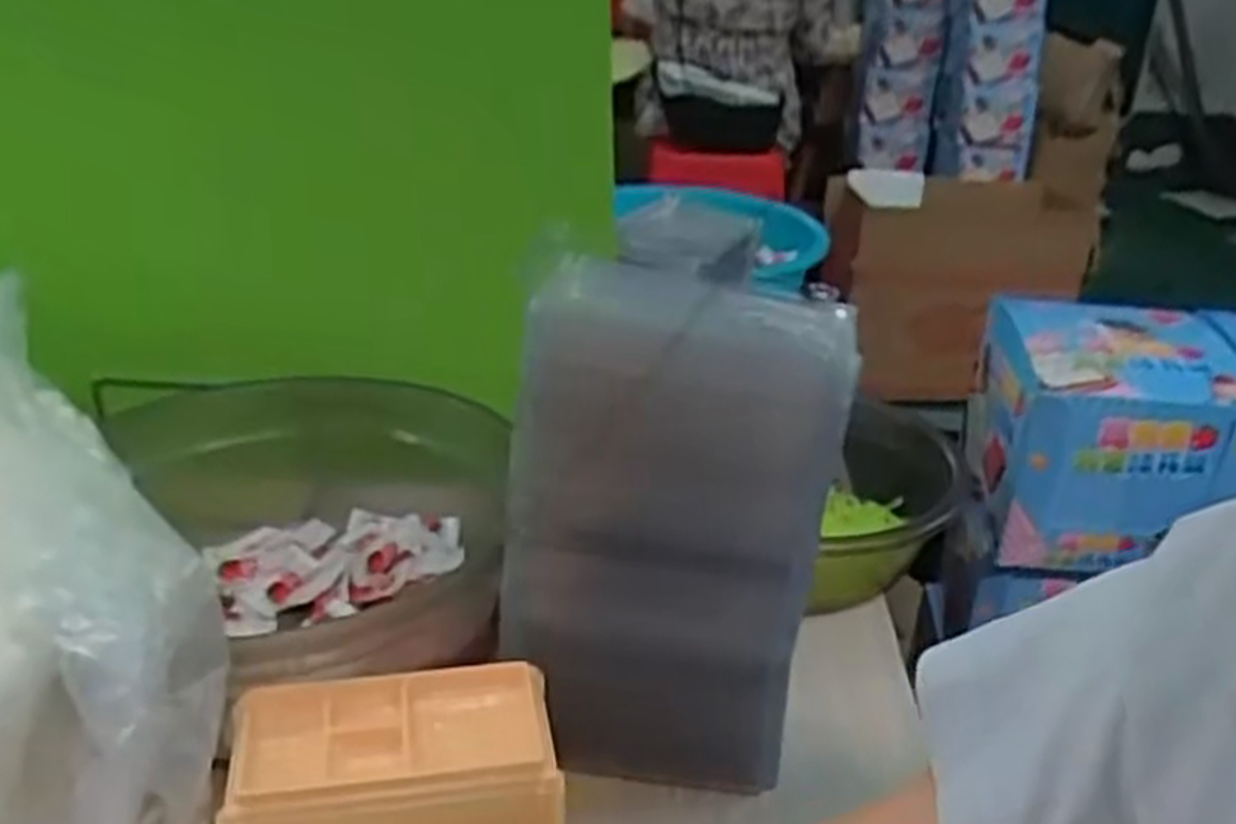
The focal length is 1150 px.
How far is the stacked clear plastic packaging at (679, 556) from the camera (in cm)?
55.4
